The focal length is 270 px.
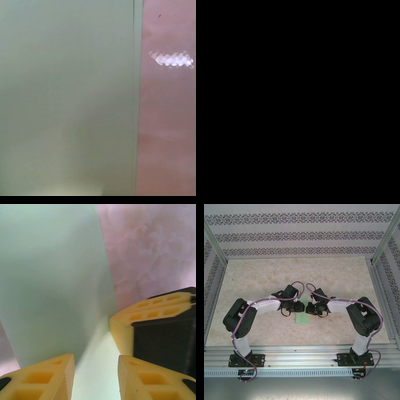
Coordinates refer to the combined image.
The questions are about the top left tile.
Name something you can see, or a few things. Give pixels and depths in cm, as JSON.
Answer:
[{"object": "sheet", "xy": [25, 66], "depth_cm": 9.6}]

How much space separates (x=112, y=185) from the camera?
0.282 feet

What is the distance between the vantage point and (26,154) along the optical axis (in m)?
0.10

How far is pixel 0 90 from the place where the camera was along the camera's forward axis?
0.346 feet

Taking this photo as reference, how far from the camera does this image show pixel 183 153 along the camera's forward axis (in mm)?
72

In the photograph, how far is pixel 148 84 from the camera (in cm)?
7.5

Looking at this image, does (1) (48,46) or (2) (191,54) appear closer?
(2) (191,54)

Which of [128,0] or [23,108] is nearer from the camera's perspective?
[128,0]

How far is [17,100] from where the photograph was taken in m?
0.10

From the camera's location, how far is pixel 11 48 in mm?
98

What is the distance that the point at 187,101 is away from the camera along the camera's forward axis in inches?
2.74

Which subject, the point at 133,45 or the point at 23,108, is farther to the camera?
the point at 23,108

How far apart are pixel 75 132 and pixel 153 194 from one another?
3.2cm

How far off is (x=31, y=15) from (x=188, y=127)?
0.06 meters

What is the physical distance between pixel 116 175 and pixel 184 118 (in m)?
0.03

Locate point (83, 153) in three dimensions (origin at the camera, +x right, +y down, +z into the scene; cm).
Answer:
(-0.5, 1.9, 8.9)

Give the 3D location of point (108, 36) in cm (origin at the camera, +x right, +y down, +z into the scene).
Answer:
(0.3, -1.8, 7.7)

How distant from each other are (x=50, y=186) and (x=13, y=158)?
0.02 meters
